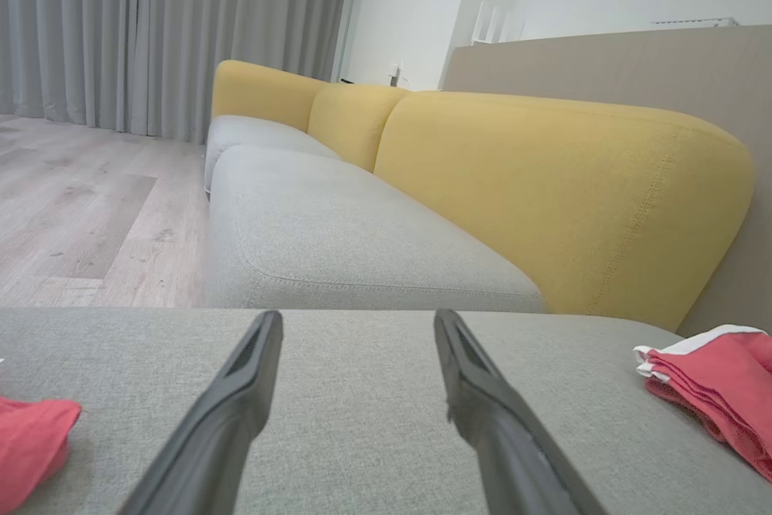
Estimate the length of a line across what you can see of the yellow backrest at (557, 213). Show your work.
Actual span ≈ 41.5 cm
Endpoints: (545, 300), (574, 101)
Apparent span = √((574 - 545)² + (300 - 101)²) = 201 px
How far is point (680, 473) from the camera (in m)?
0.250
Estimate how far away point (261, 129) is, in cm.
187.0
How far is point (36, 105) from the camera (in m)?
2.682
